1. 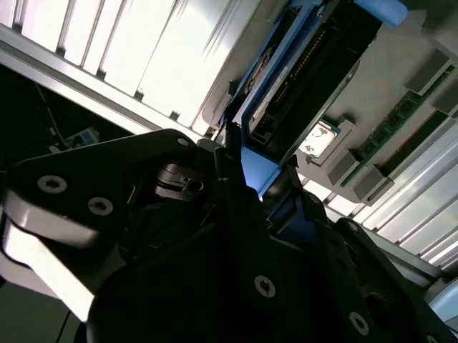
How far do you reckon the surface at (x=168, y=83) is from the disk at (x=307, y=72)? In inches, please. 6.9
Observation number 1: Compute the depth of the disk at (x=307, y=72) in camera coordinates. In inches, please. 4.9
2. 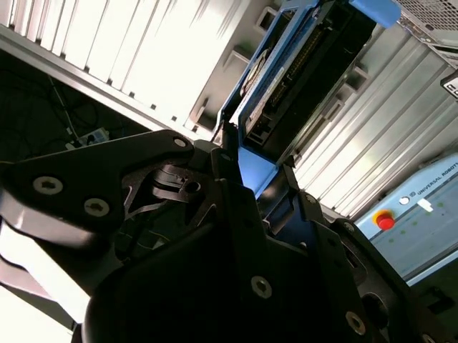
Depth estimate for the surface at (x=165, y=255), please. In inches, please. 2.8
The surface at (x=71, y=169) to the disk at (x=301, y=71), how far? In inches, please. 4.0
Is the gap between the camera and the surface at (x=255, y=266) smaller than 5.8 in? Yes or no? Yes
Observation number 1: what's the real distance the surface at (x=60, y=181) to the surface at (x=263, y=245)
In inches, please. 2.2
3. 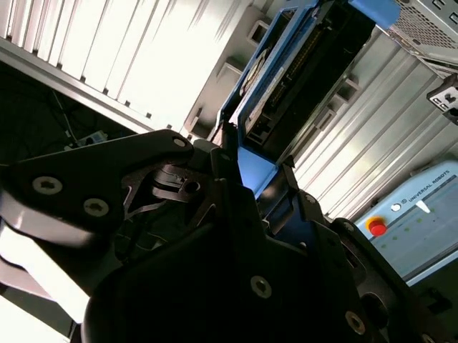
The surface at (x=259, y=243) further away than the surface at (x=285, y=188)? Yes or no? No
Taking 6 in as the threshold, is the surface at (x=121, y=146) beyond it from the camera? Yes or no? No
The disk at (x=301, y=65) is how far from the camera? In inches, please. 5.1
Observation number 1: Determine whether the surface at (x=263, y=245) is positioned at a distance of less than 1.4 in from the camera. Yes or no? No
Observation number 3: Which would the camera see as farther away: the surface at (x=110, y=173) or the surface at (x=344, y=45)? surface at (x=344, y=45)
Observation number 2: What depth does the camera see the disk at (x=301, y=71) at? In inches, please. 5.0
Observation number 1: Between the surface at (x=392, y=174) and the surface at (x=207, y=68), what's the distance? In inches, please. 8.5
